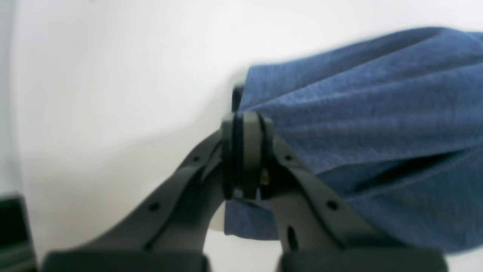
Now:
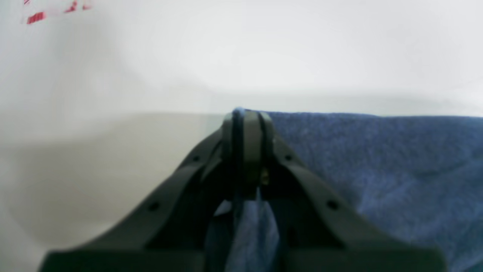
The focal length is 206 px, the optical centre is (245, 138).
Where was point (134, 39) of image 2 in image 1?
out of view
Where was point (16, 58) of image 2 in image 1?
[74, 32]
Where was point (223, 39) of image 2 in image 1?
out of view
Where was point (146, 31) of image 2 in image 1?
out of view
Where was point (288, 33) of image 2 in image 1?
out of view
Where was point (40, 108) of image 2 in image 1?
[92, 67]
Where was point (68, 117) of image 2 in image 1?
[113, 71]
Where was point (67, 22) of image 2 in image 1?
out of view
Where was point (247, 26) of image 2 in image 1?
out of view
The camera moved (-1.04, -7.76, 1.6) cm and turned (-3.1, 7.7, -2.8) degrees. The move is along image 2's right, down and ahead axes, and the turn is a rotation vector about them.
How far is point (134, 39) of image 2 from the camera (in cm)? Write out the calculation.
In image 1: out of view, so can't triangulate
Depth ≈ 18.1 cm
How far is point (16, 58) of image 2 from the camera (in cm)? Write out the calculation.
In image 1: (74, 32)
Lens distortion: too large to triangulate
Depth ≈ 19.9 cm
